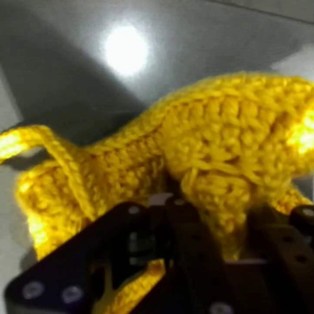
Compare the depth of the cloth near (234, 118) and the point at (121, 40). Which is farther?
The point at (121, 40)
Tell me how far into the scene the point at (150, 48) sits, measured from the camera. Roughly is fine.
Approximately 175 millimetres
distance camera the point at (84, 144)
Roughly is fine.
Approximately 175 millimetres
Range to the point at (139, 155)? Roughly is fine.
Approximately 149 millimetres
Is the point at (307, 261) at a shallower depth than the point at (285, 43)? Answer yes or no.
Yes
